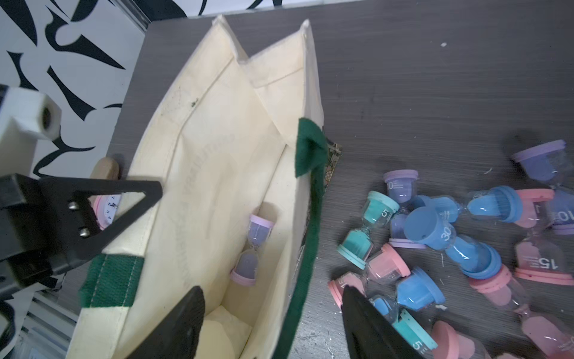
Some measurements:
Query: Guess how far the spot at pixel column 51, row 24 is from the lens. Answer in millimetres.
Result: 437 mm
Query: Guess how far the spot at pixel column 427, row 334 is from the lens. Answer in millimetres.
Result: 241 mm
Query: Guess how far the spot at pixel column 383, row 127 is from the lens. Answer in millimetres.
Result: 339 mm
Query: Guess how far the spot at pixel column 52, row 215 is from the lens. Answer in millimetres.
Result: 139 mm
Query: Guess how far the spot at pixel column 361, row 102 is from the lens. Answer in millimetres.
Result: 358 mm
